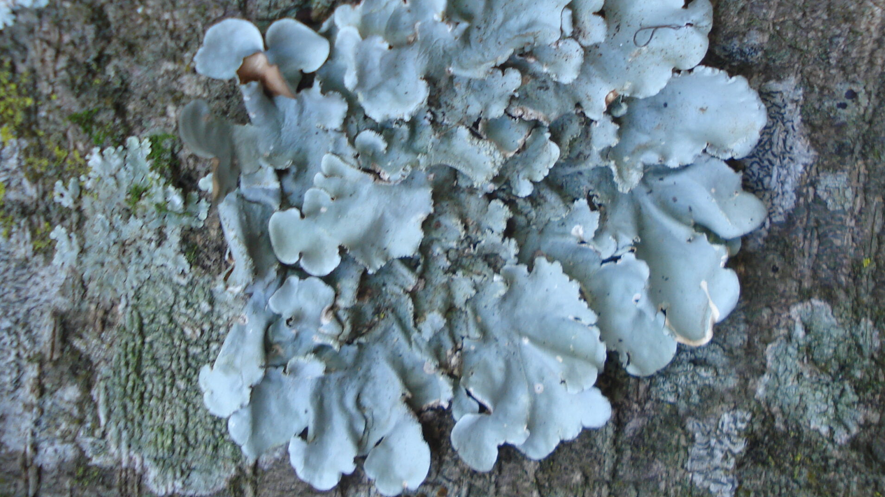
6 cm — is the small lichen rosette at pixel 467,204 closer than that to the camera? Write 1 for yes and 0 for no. 0
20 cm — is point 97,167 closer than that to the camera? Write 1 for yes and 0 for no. 1
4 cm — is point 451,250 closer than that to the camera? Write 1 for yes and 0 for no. 0
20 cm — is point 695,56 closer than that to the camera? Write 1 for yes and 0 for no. 1
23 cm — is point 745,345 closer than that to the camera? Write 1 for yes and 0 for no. 1
